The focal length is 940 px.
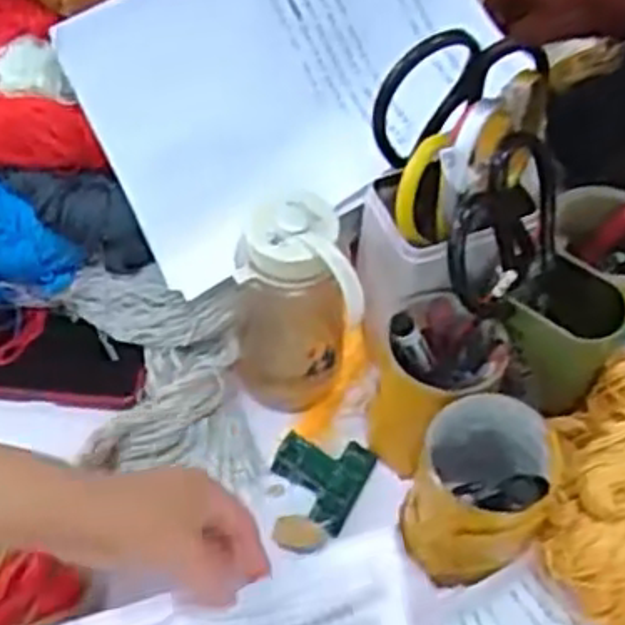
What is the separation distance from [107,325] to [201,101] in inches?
7.34

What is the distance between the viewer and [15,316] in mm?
750

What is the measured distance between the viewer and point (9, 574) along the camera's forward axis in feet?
2.022

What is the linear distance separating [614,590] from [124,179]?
43.4 centimetres

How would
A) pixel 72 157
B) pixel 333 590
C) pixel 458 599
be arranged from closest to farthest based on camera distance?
pixel 333 590 → pixel 458 599 → pixel 72 157

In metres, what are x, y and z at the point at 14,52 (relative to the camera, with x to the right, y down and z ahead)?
(-0.219, -0.191, 0.682)

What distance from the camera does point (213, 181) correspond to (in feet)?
2.273

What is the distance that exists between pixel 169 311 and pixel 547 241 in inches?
10.97

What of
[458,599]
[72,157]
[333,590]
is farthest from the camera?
[72,157]

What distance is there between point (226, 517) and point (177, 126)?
0.289 m

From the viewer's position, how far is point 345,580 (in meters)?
0.547

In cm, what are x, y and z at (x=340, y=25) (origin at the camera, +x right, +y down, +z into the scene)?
(2.0, -21.4, 70.0)

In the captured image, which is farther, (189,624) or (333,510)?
(333,510)

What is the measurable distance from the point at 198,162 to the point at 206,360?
0.150 metres

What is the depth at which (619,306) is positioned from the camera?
0.622 m

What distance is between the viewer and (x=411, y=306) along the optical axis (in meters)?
0.644

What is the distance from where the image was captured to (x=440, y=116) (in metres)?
0.623

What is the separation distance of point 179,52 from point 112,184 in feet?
0.359

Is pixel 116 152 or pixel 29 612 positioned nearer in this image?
pixel 29 612

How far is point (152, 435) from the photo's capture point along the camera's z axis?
2.252ft

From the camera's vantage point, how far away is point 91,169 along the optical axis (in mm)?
688

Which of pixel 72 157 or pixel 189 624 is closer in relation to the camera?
pixel 189 624

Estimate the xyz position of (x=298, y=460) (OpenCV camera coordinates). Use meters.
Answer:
(-0.010, 0.107, 0.677)
